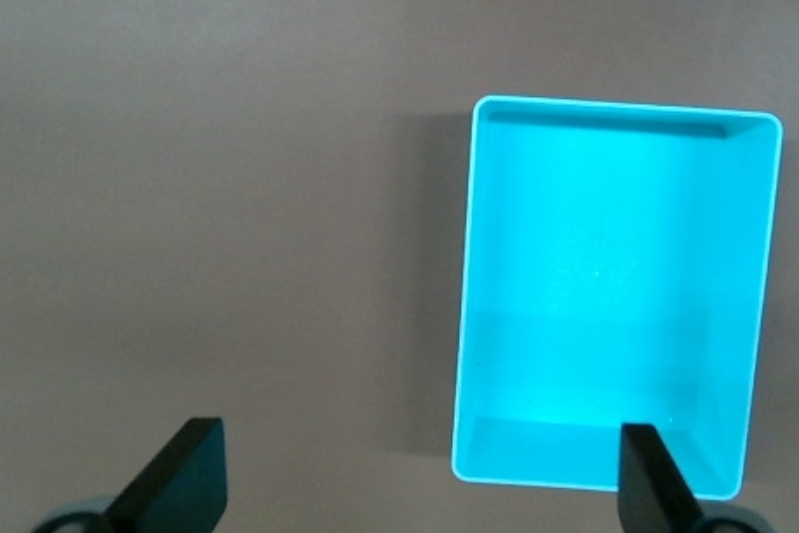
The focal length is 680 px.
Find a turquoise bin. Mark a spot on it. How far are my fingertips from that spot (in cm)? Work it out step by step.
Where the fingertips would meet: pixel (427, 436), depth ≈ 16.4 cm
Turquoise bin: pixel (620, 218), depth ≈ 63.0 cm
Ahead = object depth − fingertip depth = 63.0 − 16.4 = 46.6 cm
Right of the fingertips ≈ 14.9 cm
Down from the fingertips ≈ -3.4 cm
Distance = √(ahead² + right² + down²) = √(46.6² + 14.9² + (-3.4)²) = 49.0 cm
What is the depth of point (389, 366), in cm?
65.2
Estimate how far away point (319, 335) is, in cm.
65.2
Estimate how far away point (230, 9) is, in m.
0.624
